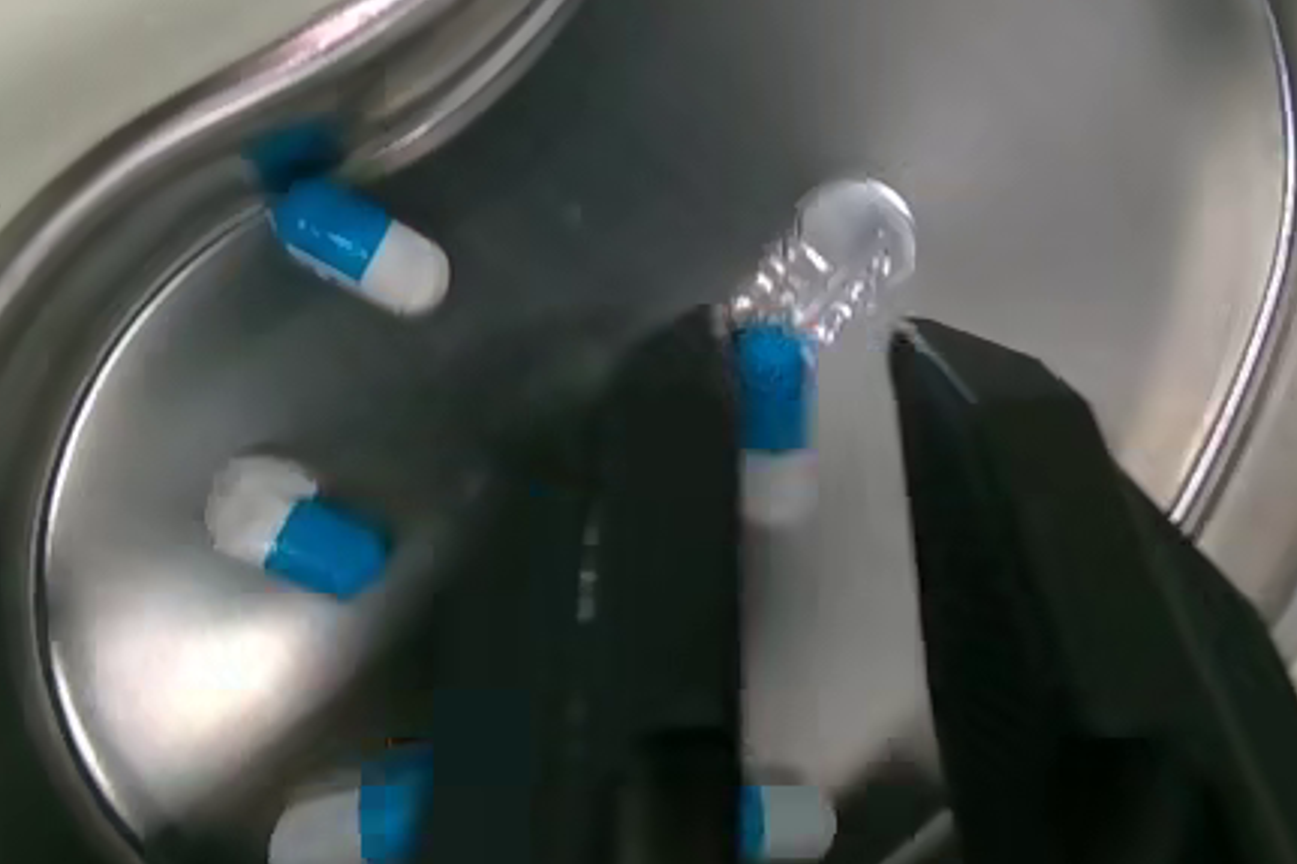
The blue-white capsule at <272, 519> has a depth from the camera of 11.6 centimeters.
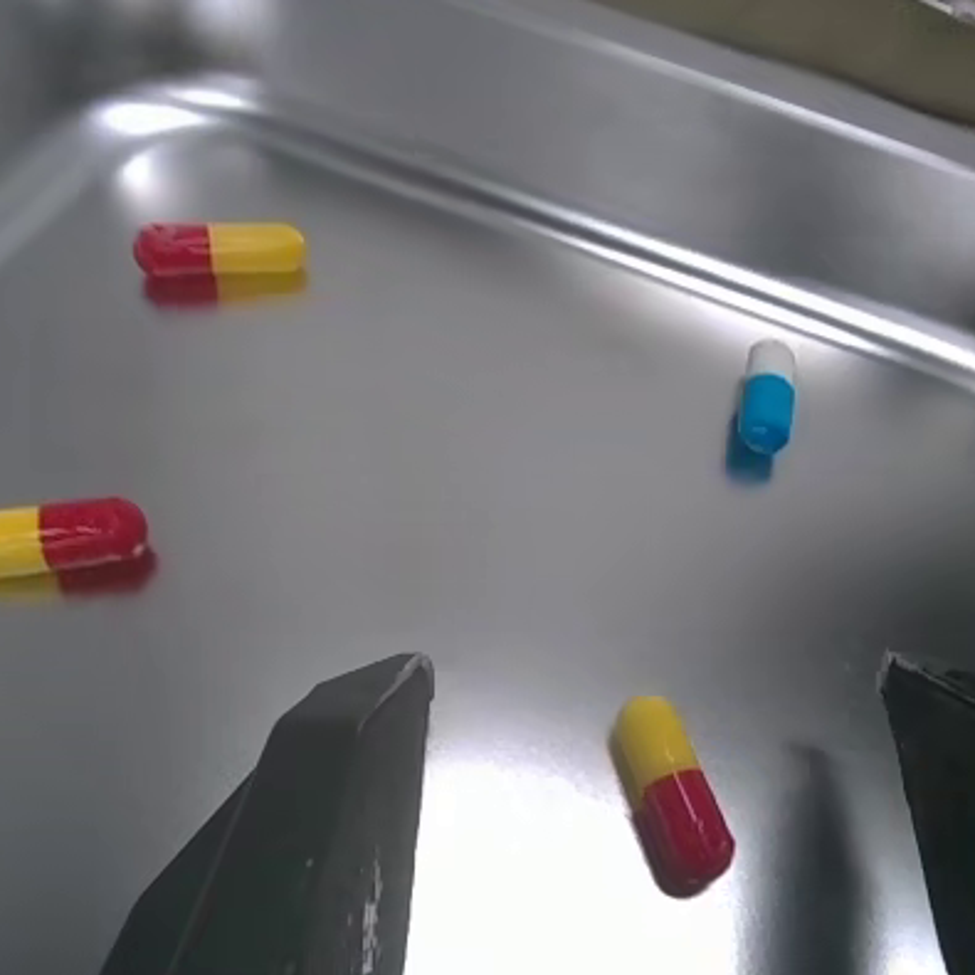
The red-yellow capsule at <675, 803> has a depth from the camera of 10.1 centimeters.
